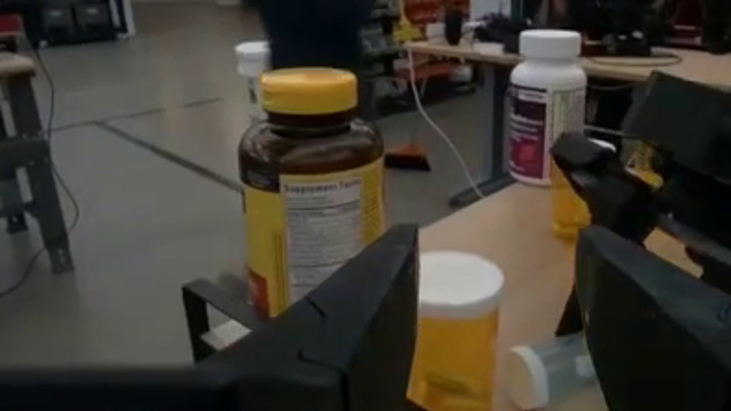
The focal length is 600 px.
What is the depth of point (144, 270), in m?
2.354
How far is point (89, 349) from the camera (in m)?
1.875
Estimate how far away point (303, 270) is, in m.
0.288
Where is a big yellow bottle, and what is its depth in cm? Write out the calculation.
Position in the image: (312, 150)
Edges: (243, 195), (383, 183)
Apparent size = sqrt((383 - 243)**2 + (195 - 183)**2) = 141 px
Real size ~ 6.7 cm
Depth = focal length * real size / apparent size = 600 * 6.7 / 141 = 28.5 cm
